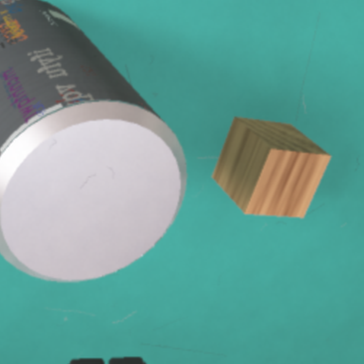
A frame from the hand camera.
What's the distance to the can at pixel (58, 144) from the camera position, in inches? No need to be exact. 7 in
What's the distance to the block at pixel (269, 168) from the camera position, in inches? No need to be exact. 13 in
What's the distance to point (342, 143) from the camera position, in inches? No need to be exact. 16 in
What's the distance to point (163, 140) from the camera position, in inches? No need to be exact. 8 in
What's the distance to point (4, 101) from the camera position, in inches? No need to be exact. 8 in
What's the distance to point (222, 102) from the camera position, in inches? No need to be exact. 14 in
